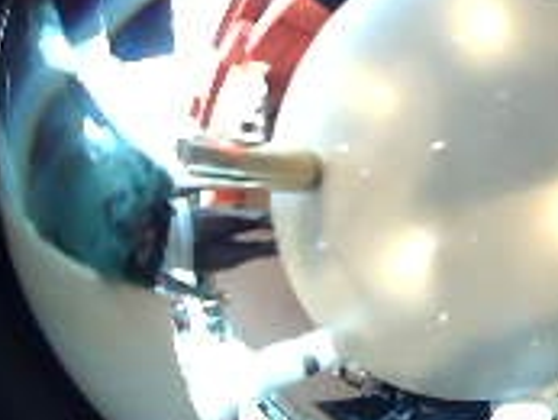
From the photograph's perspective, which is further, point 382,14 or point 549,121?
point 382,14

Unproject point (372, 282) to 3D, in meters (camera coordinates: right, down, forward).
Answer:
(0.153, 0.138, 0.438)

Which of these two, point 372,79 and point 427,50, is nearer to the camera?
point 427,50

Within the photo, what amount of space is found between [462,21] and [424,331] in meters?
0.515

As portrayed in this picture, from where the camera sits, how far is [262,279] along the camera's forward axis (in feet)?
9.489

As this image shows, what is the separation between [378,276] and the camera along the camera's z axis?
0.422 metres

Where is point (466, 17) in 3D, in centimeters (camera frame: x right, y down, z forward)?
(25.1, -28.6, 20.8)

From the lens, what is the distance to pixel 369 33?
40.6 centimetres

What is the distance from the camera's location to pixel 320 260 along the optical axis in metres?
0.574

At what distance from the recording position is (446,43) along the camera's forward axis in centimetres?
24.8

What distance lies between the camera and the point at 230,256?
1569mm

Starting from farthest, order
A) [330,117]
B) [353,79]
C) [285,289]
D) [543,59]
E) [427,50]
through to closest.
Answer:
[285,289] > [330,117] > [353,79] > [427,50] > [543,59]

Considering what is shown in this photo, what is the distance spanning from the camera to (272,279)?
2676 millimetres

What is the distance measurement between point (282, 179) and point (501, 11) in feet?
1.651

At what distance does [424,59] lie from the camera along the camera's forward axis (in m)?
0.291

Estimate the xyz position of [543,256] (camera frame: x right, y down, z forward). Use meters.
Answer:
(0.278, 0.089, 0.177)

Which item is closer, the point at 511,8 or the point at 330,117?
the point at 511,8

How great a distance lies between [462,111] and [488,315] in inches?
11.65

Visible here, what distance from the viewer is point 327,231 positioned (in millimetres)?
545

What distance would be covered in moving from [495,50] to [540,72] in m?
0.079

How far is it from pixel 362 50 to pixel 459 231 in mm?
414

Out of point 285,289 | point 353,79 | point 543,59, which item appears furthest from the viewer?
point 285,289

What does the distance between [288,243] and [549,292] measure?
0.590m
